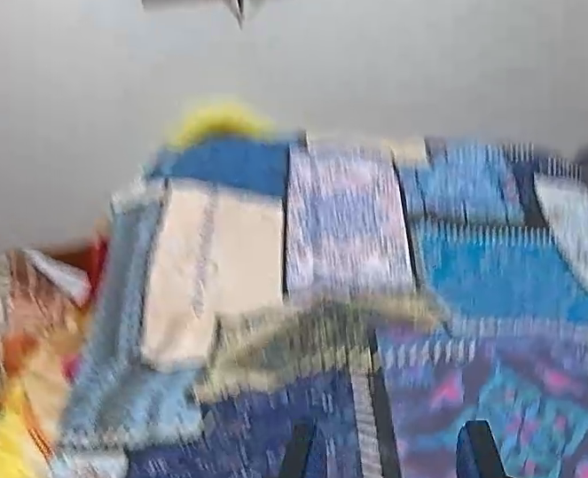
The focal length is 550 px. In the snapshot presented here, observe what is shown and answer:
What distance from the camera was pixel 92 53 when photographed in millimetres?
1384

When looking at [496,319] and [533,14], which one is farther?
[533,14]

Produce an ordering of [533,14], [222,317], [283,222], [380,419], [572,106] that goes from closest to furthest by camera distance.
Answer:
[380,419]
[222,317]
[283,222]
[533,14]
[572,106]

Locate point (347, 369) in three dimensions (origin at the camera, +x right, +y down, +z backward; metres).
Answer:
(0.041, 0.104, -0.425)

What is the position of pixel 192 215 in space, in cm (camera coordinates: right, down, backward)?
(-13.5, -3.2, -71.9)

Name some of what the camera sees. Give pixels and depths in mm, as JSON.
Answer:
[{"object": "patchwork bedspread", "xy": [482, 281], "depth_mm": 663}]

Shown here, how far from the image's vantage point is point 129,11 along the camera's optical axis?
134.9 centimetres

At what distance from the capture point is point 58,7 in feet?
4.305

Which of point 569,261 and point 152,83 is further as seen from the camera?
point 152,83

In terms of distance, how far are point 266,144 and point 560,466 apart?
67.9 cm

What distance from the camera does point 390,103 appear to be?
5.053 feet

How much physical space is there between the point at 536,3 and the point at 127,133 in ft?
4.090

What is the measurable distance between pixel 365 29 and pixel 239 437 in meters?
1.300

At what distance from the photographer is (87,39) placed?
1.364m

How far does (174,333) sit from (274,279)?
0.155 metres

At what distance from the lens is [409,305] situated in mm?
555

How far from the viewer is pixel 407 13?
1421mm

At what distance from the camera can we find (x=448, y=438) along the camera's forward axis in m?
0.353
